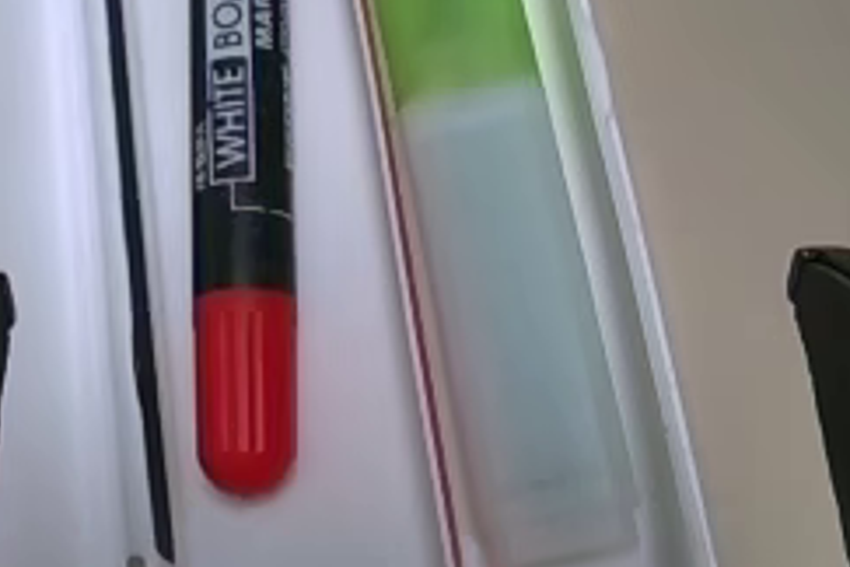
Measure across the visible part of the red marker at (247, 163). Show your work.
Real size ≈ 1.7 cm
Opposite edges: (190, 165), (288, 163)
Apparent size = √((288 - 190)² + (165 - 163)²) = 98 px
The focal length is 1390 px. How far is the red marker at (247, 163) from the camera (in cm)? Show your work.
Depth = focal length · real size / apparent size = 1390 · 1.7 / 98 = 24.1 cm
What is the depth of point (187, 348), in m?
0.237
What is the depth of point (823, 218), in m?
0.224
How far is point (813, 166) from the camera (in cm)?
22.7
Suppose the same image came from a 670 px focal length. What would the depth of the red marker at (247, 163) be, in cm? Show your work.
Depth = focal length · real size / apparent size = 670 · 1.7 / 98 = 11.6 cm
